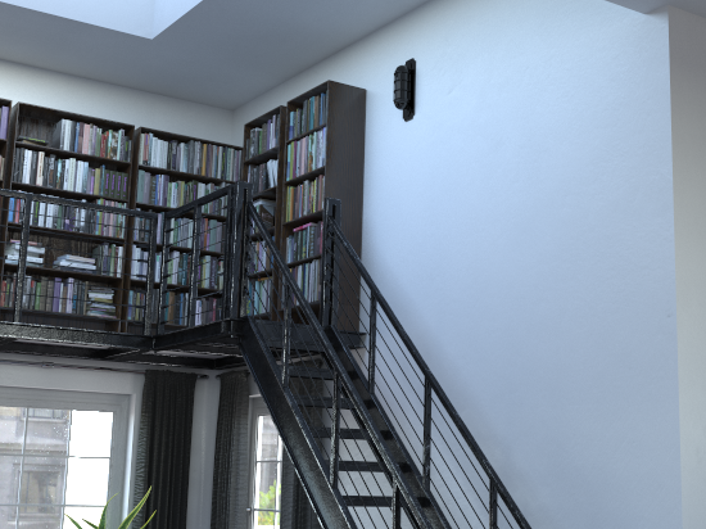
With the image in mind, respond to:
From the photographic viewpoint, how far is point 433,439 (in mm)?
6401

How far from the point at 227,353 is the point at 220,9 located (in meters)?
2.32

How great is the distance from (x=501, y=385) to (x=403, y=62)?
2.31 m

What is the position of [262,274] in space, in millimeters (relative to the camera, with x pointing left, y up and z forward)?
(621, -65, 7870)

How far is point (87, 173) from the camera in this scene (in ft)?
27.0

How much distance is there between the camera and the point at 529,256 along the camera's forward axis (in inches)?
232

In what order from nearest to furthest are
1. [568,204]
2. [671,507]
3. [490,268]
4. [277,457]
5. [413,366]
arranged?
1. [671,507]
2. [568,204]
3. [490,268]
4. [413,366]
5. [277,457]

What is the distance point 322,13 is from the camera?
23.8ft

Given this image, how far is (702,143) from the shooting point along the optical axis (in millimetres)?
5265

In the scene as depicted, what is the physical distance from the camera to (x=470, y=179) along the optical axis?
6408 millimetres

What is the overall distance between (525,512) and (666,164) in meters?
1.86

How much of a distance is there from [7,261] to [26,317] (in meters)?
0.48

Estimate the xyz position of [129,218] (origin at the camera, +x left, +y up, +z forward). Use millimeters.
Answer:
(1643, 336, 8421)

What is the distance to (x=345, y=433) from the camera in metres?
6.16

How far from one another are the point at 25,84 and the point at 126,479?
297cm

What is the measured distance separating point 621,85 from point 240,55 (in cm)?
337

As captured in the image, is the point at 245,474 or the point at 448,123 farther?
the point at 245,474

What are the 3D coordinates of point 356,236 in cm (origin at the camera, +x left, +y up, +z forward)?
(-2, 18, 729)

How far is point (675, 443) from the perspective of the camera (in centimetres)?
491

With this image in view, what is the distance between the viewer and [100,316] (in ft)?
26.6

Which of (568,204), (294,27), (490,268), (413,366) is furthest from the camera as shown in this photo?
(294,27)

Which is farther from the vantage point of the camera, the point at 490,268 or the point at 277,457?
the point at 277,457

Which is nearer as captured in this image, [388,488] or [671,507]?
[671,507]
